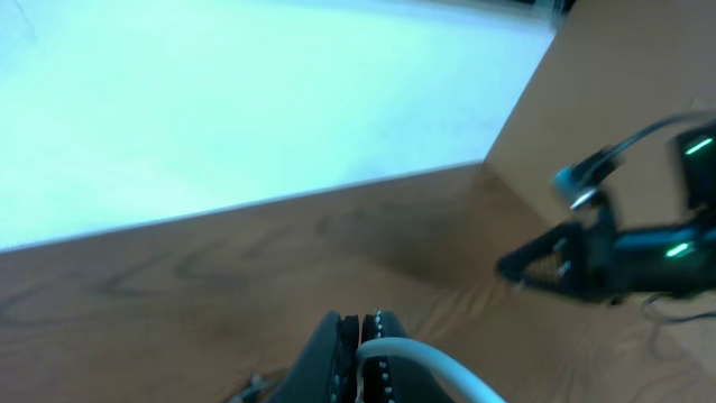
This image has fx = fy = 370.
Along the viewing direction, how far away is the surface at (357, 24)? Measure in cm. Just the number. 53
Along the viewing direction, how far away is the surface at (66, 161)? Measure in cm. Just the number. 45
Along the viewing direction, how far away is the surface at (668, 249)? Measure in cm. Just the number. 27
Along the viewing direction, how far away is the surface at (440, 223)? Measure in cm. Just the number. 77
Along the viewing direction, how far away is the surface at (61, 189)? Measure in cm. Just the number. 47
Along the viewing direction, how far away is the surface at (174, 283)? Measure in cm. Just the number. 52
